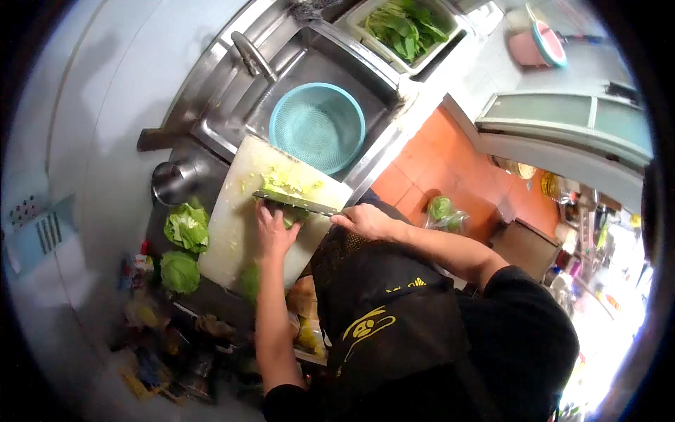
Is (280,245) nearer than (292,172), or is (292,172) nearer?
(280,245)

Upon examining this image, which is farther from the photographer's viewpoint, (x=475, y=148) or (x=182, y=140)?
(x=475, y=148)

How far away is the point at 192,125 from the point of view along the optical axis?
465 millimetres

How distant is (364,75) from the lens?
2.132 feet

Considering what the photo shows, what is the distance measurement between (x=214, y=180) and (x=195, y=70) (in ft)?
1.06

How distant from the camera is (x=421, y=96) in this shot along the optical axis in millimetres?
525

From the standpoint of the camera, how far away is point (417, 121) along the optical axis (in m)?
0.55

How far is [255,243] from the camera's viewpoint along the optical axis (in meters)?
0.60

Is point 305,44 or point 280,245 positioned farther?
point 305,44

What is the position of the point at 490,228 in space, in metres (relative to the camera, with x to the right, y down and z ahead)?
(1.337, 0.125, 1.446)

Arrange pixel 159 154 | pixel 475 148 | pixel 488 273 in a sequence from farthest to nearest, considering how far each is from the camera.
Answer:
pixel 475 148, pixel 159 154, pixel 488 273

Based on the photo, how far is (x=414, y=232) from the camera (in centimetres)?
41.3

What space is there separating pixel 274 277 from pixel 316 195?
24.9 cm

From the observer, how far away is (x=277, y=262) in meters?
0.48

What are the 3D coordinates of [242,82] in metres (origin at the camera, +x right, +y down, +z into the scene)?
(-0.241, -0.360, 0.479)

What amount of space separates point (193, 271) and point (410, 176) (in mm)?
1263

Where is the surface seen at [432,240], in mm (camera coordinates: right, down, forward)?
(203, 53, 394)

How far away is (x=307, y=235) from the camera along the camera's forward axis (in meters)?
0.62

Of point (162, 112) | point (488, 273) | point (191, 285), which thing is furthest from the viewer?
point (191, 285)

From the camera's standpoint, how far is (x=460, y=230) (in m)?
1.28

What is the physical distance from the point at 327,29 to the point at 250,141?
1.304 feet

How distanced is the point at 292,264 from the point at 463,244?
48.4cm

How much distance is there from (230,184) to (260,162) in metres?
0.10
